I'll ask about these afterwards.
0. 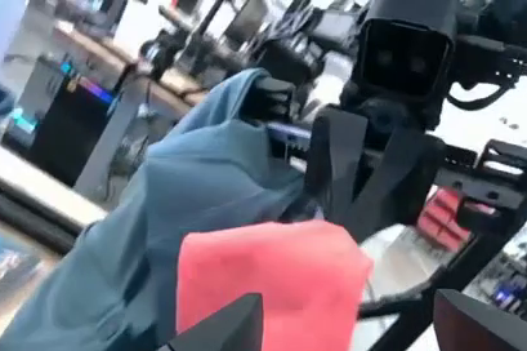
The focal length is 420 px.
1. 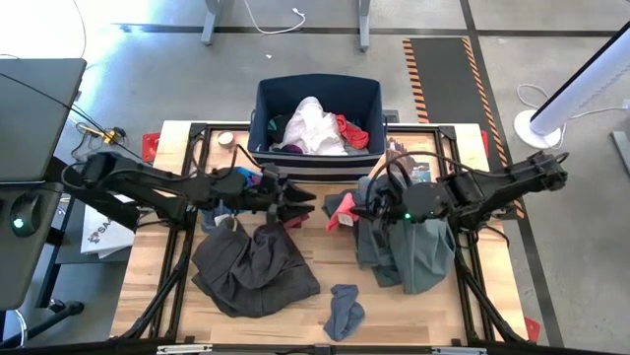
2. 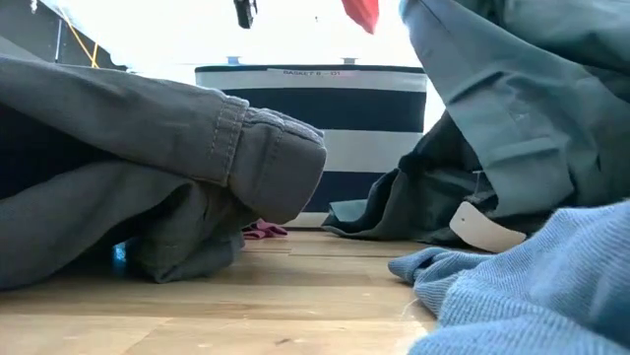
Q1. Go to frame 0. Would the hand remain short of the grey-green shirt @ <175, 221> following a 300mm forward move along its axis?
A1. No.

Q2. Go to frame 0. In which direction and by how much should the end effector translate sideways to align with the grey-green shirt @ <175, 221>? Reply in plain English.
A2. Probably 81mm to the left.

